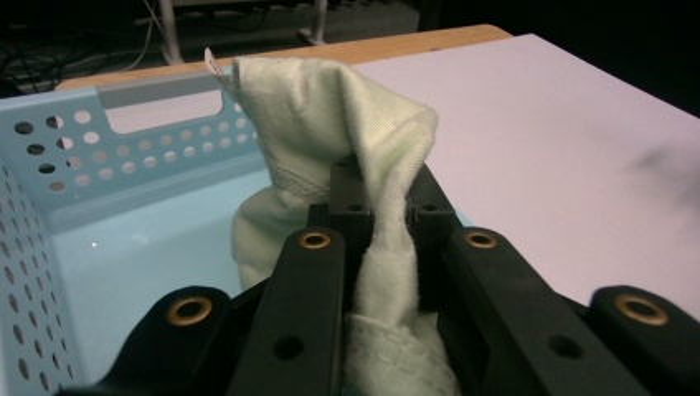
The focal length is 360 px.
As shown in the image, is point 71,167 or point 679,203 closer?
point 71,167

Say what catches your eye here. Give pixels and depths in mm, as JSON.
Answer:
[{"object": "cloth", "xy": [345, 124], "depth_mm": 106}, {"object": "basket", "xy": [58, 157], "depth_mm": 238}]

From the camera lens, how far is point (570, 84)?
596 mm

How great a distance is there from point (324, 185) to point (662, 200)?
1.517 feet

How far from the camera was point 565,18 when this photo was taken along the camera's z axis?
41.83 inches

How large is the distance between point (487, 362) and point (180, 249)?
0.237 metres

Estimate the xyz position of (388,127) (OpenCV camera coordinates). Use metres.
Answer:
(0.012, -0.020, 0.103)

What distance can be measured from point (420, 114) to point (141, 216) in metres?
0.239

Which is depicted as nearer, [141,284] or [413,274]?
[413,274]

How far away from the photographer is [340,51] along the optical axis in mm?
564

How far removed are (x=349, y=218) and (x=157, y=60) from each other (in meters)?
1.930

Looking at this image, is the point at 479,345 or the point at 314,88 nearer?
the point at 479,345

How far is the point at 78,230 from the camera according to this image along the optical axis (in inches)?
9.82

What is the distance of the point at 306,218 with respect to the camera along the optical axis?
4.80 inches

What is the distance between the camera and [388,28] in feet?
8.031

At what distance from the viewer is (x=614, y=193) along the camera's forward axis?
1.292ft

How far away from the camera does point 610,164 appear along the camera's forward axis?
0.438m

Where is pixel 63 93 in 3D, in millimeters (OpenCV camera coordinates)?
(-181, -66, 226)
